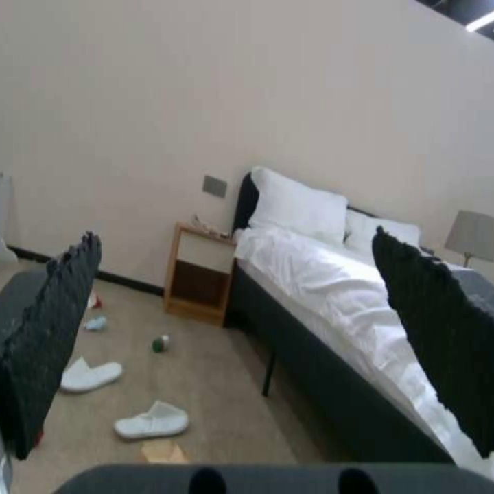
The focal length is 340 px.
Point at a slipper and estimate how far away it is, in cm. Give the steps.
Location: (163, 419)
Endpoints: (115, 422), (187, 416)
Size in pixels = √((187 − 115)² + (422 − 416)²) = 72 px
Actual size ≈ 24.8 cm
Distance from the camera = focal length × actual size ÷ size in pixels = 340 × 24.8 ÷ 72 = 117.1 cm
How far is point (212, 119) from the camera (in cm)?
242.9
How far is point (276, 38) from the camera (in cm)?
241.5
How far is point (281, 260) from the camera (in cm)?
154.5
